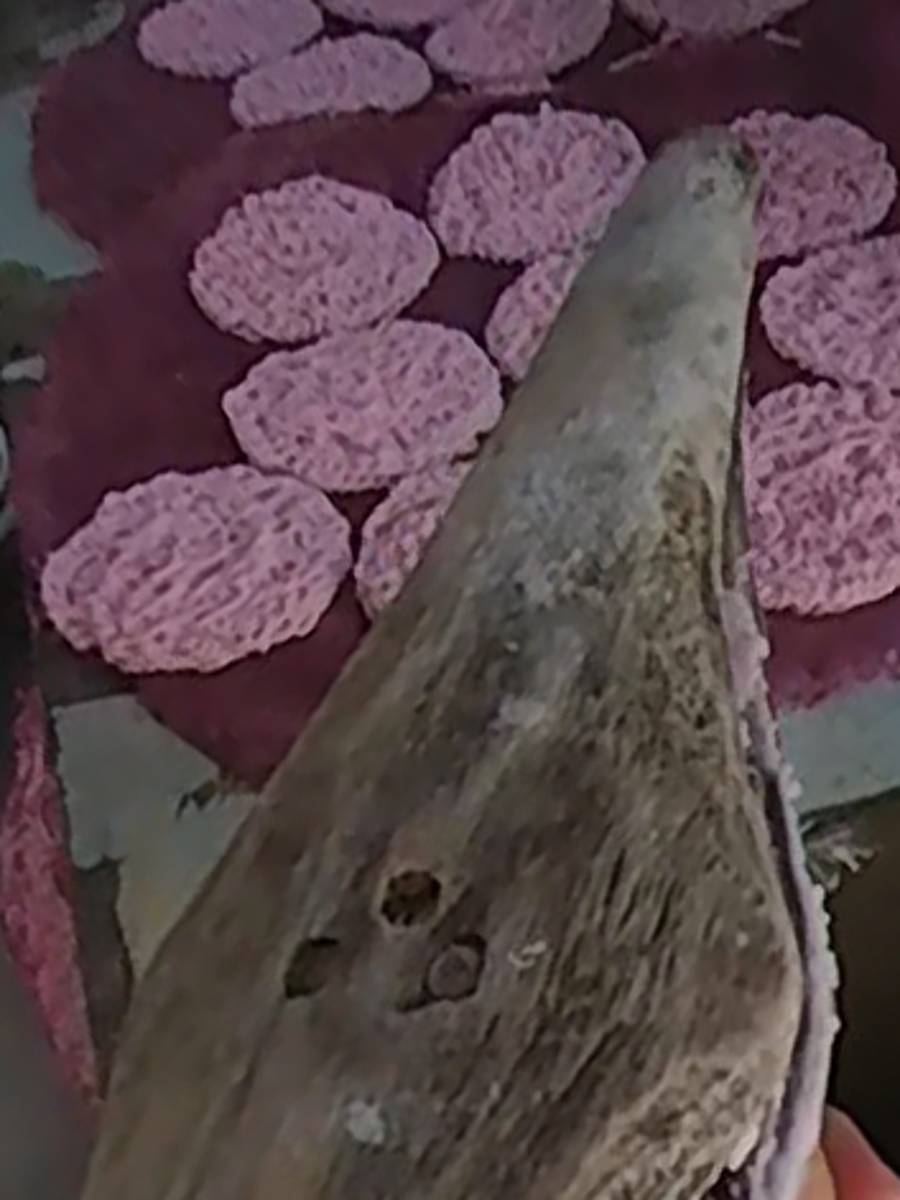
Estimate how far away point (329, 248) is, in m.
0.538
